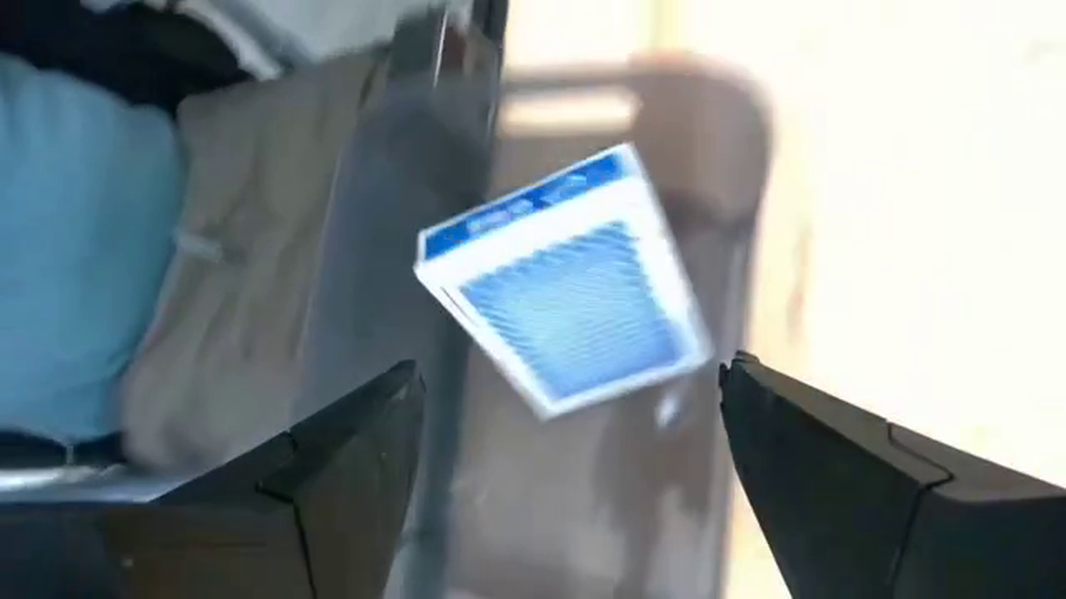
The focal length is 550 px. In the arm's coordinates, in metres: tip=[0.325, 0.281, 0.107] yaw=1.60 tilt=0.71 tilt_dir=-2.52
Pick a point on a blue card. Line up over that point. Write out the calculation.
Blue card: pixel (568, 300)
Where the gripper would land: (681, 401)
Offset right in the picture ~ -0.023 m
Offset up in the picture ~ 0.030 m
Picture right, in the arm's axes = (cos(yaw), sin(yaw)) = (cos(1.60), sin(1.60)) = (-0.029, 1.000)
Picture up, in the arm's axes = (-sin(yaw), cos(yaw)) = (-1.000, -0.029)
Move = offset right * picture right + offset up * picture up = -0.023 * (-0.029, 1.000) + 0.030 * (-1.000, -0.029) = (-0.029, -0.024) m
Goal = tip + move = (0.325, 0.281) + (-0.029, -0.024) = (0.296, 0.257) m
Length of the move = sqrt((-0.029)**2 + (-0.024)**2) = 0.038 m
Lined up already (within 0.02 m)? 0.038 >= 0.02, so no
